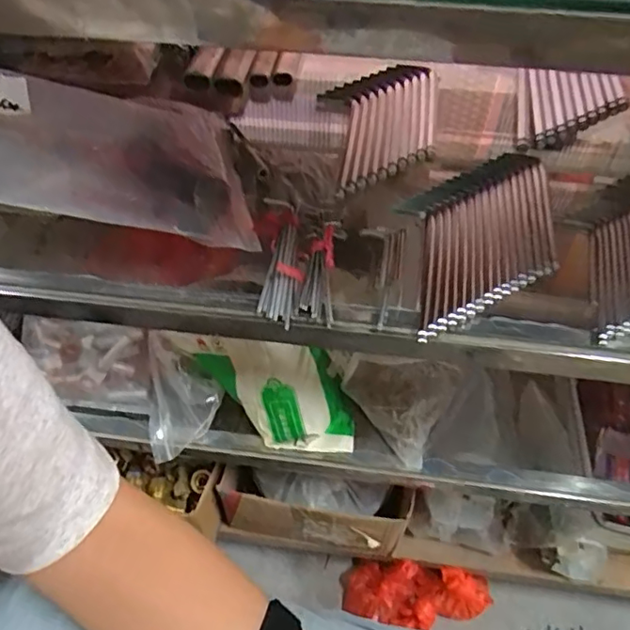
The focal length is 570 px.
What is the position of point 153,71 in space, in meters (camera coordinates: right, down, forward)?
(-0.168, -0.252, 0.601)

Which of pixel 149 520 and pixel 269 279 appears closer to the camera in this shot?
pixel 149 520

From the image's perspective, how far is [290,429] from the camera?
539mm

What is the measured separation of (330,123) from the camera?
0.550 meters

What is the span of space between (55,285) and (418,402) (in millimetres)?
334

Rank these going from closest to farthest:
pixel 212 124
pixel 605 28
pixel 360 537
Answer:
pixel 605 28 < pixel 212 124 < pixel 360 537

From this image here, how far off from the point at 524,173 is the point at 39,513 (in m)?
0.446

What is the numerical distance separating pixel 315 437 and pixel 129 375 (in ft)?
0.674

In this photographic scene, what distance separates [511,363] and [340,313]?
0.122 metres

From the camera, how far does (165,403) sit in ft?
1.859

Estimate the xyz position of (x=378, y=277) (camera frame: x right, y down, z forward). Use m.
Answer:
(0.046, -0.026, 0.416)

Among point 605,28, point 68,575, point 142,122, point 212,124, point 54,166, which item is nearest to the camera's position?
point 605,28

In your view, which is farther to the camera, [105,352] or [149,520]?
[105,352]

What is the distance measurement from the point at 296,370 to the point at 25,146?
0.929 feet

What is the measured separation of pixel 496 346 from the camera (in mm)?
393

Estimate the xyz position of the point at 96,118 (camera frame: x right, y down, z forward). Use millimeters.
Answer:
(-153, -138, 402)

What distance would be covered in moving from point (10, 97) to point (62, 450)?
23.6 cm

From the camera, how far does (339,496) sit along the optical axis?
68.2 cm

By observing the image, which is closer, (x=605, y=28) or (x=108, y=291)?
(x=605, y=28)

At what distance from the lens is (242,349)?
1.758 ft

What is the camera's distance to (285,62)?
0.574 metres

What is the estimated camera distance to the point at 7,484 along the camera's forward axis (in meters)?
0.239

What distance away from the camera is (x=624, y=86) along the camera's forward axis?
55.8cm
